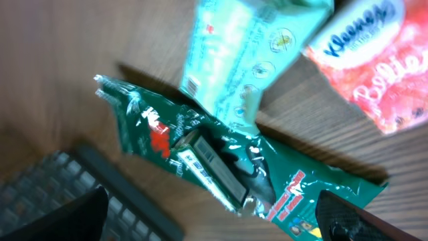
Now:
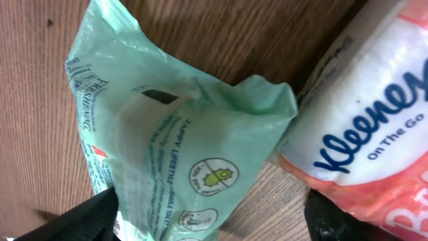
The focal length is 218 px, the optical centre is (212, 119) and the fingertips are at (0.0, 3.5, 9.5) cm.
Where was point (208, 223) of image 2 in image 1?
[266, 73]
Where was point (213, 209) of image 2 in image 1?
[272, 65]
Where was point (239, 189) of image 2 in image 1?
[290, 53]
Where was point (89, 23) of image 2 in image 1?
out of view
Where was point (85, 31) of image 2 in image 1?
out of view
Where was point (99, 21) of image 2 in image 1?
out of view
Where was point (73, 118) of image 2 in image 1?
out of view
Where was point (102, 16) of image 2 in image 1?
out of view
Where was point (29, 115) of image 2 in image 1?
out of view
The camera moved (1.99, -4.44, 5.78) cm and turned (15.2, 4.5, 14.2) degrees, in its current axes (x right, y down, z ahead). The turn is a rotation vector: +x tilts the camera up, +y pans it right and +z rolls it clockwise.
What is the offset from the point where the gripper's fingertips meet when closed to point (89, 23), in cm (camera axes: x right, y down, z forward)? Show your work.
Same point in image 1: out of view, so can't triangulate
Depth by eye ≈ 7.9 cm
Right of the camera = (x - centre x) × depth / focal length = (89 - 212) × 7.9 / 218 = -4.5 cm
Down from the camera = (y - centre y) × depth / focal length = (23 - 119) × 7.9 / 218 = -3.5 cm
From the fingertips = (right, down, depth) - fingertips = (-4.5, -3.5, 7.9) - (0.0, 3.5, 9.5) = (-4.5, -7.0, -1.6) cm
Between the fingers? no
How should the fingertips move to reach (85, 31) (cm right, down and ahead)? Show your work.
Same point in image 1: out of view, so can't triangulate
Depth by eye ≈ 8.0 cm
Right of the camera = (x - centre x) × depth / focal length = (85 - 212) × 8.0 / 218 = -4.7 cm
Down from the camera = (y - centre y) × depth / focal length = (31 - 119) × 8.0 / 218 = -3.2 cm
From the fingertips = (right, down, depth) - fingertips = (-4.7, -3.2, 8.0) - (0.0, 3.5, 9.5) = (-4.7, -6.7, -1.5) cm
Between the fingers? no
